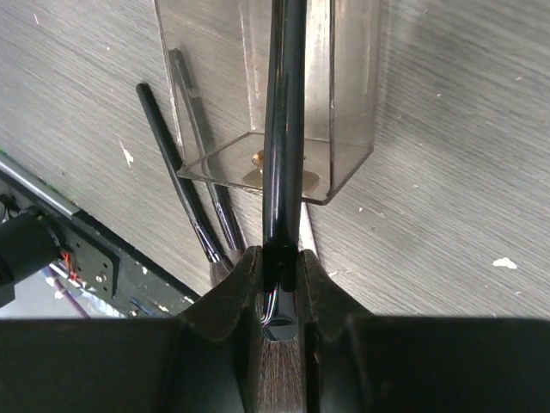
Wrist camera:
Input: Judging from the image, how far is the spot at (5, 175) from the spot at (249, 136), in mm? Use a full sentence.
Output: In the real scene, the spot at (5, 175) and the spot at (249, 136) are separated by 342 mm, point to point.
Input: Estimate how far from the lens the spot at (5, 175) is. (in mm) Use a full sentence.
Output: From the lens, the spot at (5, 175) is about 420 mm away.
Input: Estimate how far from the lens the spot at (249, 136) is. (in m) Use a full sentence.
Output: The distance from the camera to the spot at (249, 136) is 0.231 m.
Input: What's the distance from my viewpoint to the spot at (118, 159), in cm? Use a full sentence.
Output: In camera coordinates, the spot at (118, 159) has a depth of 31.8 cm.
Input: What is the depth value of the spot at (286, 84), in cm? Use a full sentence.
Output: Looking through the camera, the spot at (286, 84) is about 13.3 cm away.
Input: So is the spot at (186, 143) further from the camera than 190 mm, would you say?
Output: yes
